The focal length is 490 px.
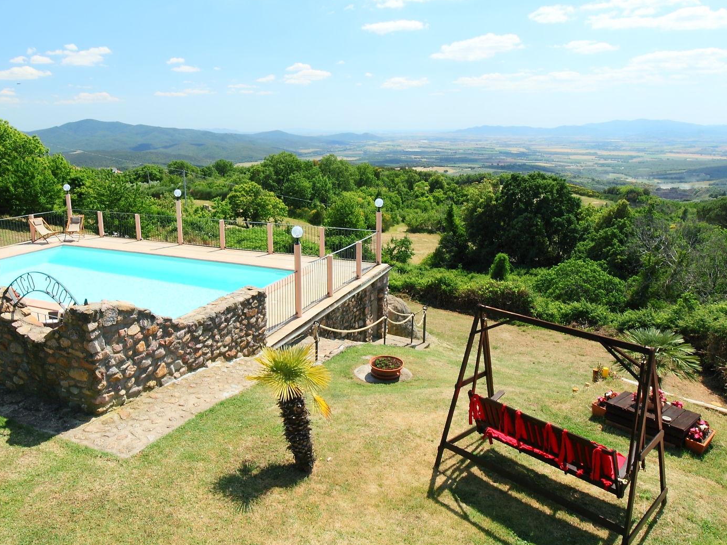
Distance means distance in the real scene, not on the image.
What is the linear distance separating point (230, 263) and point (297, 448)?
10.2 m

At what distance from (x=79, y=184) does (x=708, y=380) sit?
28.1 m

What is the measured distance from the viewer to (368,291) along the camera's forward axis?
14204mm

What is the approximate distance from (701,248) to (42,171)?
1259 inches

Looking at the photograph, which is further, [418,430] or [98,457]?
[418,430]

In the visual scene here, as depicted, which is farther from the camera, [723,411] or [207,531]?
[723,411]

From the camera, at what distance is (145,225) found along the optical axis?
58.0ft

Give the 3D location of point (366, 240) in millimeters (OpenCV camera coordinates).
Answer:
(33, -1065, 15803)

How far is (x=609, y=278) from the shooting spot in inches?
914

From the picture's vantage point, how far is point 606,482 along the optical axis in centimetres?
496

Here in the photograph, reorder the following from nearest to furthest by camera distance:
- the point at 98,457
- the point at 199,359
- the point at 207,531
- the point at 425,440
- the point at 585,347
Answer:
the point at 207,531 → the point at 98,457 → the point at 425,440 → the point at 199,359 → the point at 585,347

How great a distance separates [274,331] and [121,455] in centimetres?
458

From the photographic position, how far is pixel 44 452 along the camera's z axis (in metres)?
5.54

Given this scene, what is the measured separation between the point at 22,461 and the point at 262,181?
201 feet

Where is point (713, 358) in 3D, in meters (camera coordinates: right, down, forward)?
(9.90, 2.40, 15.20)

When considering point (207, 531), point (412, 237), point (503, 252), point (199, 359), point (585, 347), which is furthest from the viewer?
point (412, 237)

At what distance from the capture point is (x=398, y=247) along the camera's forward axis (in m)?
31.5

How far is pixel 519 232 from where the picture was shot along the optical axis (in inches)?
1260

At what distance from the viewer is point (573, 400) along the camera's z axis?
27.7 feet

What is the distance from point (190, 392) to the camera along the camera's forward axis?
7.26 m

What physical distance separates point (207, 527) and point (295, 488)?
986mm

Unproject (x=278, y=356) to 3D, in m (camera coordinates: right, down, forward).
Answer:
(-0.92, 0.88, 5.18)
